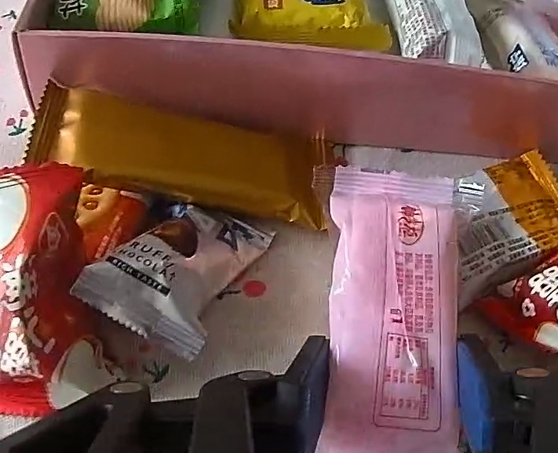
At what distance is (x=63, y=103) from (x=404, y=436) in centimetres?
14.4

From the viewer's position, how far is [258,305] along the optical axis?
7.09 inches

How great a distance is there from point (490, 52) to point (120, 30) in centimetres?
15.6

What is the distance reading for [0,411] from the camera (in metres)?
0.153

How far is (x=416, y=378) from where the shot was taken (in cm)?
13.0

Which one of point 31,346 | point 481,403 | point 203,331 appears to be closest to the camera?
point 481,403

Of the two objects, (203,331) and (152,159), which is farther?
(152,159)

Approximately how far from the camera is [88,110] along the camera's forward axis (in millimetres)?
180

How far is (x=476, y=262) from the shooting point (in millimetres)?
187

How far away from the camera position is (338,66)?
7.24 inches

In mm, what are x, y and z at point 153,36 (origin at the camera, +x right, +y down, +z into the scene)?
(-40, -58, 172)

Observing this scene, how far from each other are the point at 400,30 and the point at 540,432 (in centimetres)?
19.4

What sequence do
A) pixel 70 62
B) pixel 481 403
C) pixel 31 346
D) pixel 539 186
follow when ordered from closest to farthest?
pixel 481 403 → pixel 31 346 → pixel 70 62 → pixel 539 186

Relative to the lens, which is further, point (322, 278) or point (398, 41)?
point (398, 41)

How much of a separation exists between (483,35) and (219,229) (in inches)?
6.15

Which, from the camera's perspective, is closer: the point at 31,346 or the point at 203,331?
the point at 31,346

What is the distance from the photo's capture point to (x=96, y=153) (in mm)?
173

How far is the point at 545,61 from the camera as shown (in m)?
0.225

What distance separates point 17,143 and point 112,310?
91mm

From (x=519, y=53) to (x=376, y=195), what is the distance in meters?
0.128

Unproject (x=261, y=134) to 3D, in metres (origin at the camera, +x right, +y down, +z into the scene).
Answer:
(-0.006, -0.031, 0.199)

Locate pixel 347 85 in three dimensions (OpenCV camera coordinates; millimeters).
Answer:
(22, -47, 192)

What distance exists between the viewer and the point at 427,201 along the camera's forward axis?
0.500 ft
